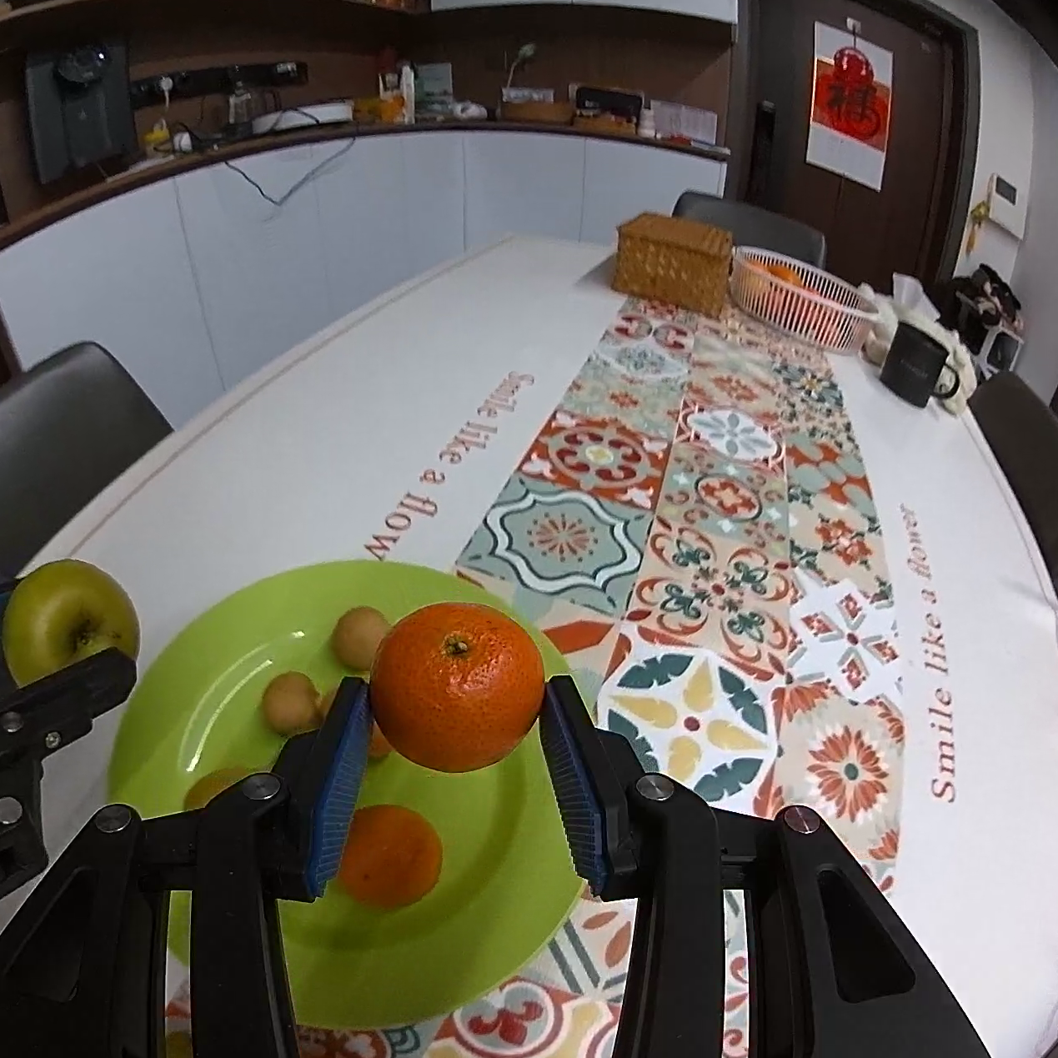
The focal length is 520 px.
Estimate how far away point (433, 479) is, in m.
0.345
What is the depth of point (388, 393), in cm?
42.7
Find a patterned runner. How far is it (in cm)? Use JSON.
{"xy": [716, 520], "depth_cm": 31.3}
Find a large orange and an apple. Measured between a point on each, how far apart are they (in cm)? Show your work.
Large orange: at (458, 687), depth ≈ 10.7 cm
Apple: at (70, 622), depth ≈ 12.1 cm
Gap across the image ≈ 11.6 cm
Depth gap = 12.1 - 10.7 = 1.4 cm
Straight-line distance = sqrt(gap across the image^2 + depth gap^2) = sqrt(11.6^2 + 1.4^2) = 11.7 cm
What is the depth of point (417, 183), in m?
1.266
